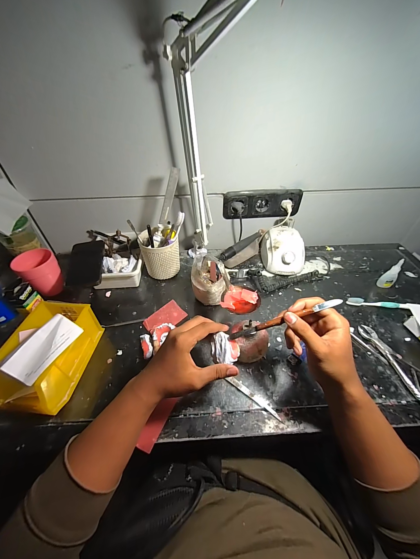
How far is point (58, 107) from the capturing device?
0.451m

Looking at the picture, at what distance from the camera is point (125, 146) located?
19.80 inches

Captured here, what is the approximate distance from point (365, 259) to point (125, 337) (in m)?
0.684

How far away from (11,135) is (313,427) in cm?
81.3

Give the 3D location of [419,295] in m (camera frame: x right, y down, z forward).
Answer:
(0.511, 0.039, 0.531)

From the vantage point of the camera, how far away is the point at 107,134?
48.9cm

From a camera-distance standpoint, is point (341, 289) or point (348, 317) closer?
point (348, 317)

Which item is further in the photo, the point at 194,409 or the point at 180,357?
the point at 194,409

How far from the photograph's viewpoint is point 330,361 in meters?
0.287

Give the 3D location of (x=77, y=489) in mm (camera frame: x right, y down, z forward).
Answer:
(-157, 248, 258)

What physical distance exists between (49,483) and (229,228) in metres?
0.628

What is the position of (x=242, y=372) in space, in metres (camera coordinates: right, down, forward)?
(0.061, 0.174, 0.408)

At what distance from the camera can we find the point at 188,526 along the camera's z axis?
0.928ft

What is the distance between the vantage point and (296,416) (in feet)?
1.177

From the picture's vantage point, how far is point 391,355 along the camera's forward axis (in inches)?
16.58

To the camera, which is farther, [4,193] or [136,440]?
[4,193]

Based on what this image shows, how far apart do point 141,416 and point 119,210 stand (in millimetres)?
510

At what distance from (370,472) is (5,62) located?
2.901ft

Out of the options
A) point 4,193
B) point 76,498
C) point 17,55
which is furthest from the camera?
point 4,193

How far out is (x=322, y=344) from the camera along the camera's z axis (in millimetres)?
291

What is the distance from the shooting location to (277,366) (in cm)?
41.6

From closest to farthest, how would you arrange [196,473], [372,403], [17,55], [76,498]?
[76,498] < [372,403] < [196,473] < [17,55]

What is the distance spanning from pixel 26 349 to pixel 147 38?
56.1cm
